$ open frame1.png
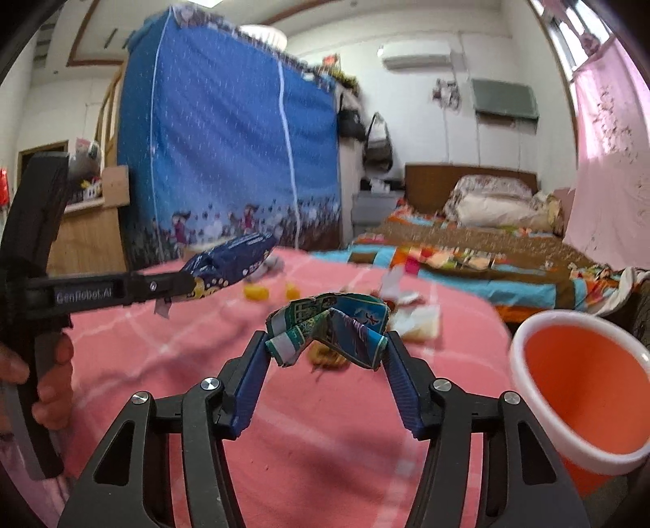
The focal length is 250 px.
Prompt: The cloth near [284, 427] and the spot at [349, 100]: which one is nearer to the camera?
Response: the cloth near [284, 427]

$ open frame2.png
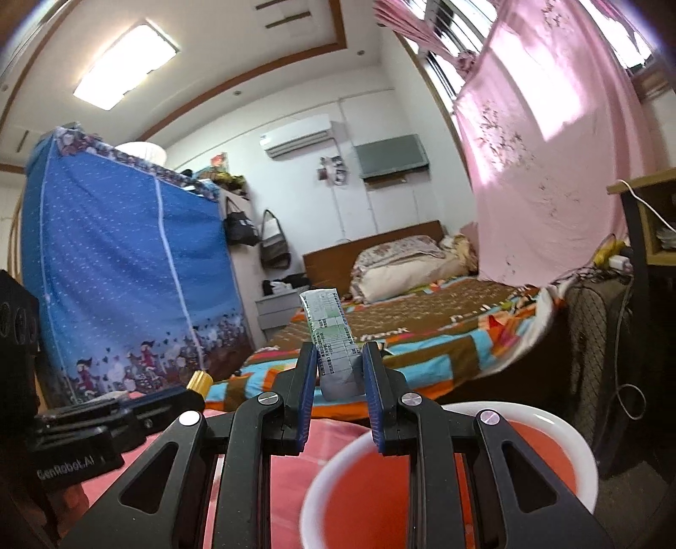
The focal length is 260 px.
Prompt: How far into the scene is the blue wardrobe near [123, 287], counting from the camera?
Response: roughly 856 mm

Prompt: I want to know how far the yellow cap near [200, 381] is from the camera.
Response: roughly 140 mm

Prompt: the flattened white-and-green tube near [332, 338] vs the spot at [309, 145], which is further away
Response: the spot at [309, 145]

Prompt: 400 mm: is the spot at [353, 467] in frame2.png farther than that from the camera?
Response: no

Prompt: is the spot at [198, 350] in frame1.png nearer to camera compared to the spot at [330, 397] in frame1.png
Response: no

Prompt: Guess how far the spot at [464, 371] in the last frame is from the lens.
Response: roughly 512 mm

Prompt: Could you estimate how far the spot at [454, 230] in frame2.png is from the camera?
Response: roughly 2202 mm

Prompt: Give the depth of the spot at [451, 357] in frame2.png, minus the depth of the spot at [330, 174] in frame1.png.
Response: -1188 mm

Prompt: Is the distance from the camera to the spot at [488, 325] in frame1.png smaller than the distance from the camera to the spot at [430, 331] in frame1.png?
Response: no

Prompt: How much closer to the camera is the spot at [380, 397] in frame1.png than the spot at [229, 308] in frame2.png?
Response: 1583 mm

